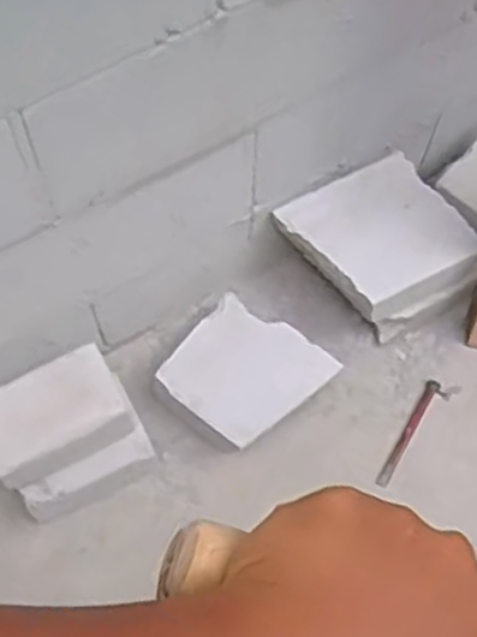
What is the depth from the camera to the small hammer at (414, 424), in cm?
132.2
